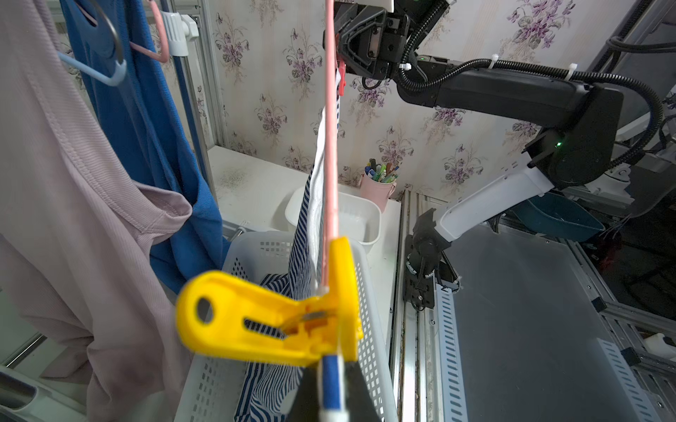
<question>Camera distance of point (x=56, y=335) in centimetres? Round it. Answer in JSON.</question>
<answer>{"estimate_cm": 33}</answer>
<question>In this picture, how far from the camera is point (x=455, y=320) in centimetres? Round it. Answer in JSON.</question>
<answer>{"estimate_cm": 52}</answer>
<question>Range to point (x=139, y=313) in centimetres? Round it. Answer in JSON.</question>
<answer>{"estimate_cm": 28}</answer>
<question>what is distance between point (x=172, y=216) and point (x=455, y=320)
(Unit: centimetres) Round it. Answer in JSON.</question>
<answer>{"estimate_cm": 56}</answer>
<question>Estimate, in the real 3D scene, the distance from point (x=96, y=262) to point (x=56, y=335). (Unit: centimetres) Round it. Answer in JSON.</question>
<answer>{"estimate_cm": 23}</answer>
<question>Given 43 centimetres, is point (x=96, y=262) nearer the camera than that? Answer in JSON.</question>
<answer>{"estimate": true}</answer>
